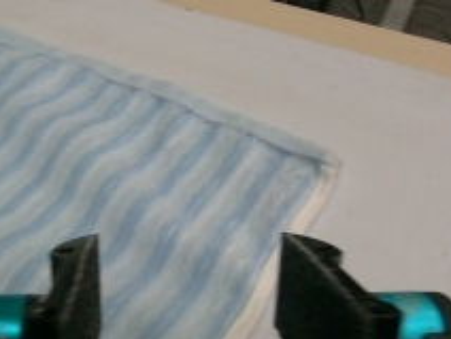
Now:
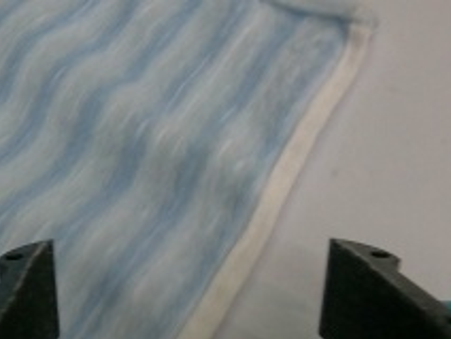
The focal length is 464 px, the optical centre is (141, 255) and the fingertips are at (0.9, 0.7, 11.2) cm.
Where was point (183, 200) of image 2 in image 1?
[199, 285]
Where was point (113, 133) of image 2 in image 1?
[150, 233]
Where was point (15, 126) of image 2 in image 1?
[75, 222]
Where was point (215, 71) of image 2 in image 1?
[224, 191]
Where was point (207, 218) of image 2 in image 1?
[216, 299]
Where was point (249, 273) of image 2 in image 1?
out of view
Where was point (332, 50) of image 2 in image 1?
[308, 182]
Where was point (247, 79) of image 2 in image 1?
[247, 200]
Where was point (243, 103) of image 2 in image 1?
[243, 217]
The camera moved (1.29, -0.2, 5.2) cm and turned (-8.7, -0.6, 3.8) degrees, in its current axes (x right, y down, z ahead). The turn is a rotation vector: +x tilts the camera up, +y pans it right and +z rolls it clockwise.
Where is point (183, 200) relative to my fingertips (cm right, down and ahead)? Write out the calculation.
Match in image 1: (199, 285)
Lens distortion: small
With the camera's turn undone = (199, 285) rotated by (8.7, 0.6, -3.8) degrees = (204, 210)
Parallax in x = 204 - 183 = 21 px
Pixels from centre = 204 - 141 = 63 px
Depth = (focal length * move right - pixels from centre * move ahead) / parallax = (464 * 1.29 - 63 * 5.2) / 21 = (598.56 - 327.6) / 21 = 270.96 / 21 = 12.9 cm
Right of the camera = (x - centre x) * depth / focal length = (183 - 141) * 12.9 / 464 = 1.2 cm
Down from the camera = (y - centre y) * depth / focal length = (200 - 255) * 12.9 / 464 = -1.5 cm
Offset = (right, down, depth) - fingertips = (1.2, -1.5, 12.9) - (0.9, 0.7, 11.2) = (0.3, -2.2, 1.7) cm
Would closing now pinch that exact spot? no
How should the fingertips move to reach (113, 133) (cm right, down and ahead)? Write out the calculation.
Match in image 1: (150, 233)
Lens distortion: small
With the camera's turn undone = (150, 233) rotated by (8.7, 0.6, -3.8) degrees = (151, 161)
Parallax in x = 151 - 113 = 38 px
Pixels from centre = 151 - 141 = 10 px
Depth = (focal length * move right - pixels from centre * move ahead) / parallax = (464 * 1.29 - 10 * 5.2) / 38 = (598.56 - 52) / 38 = 546.56 / 38 = 14.4 cm
Right of the camera = (x - centre x) * depth / focal length = (113 - 141) * 14.4 / 464 = -0.9 cm
Down from the camera = (y - centre y) * depth / focal length = (133 - 255) * 14.4 / 464 = -3.8 cm
Offset = (right, down, depth) - fingertips = (-0.9, -3.8, 14.4) - (0.9, 0.7, 11.2) = (-1.8, -4.5, 3.2) cm
Would closing now pinch that exact spot? no
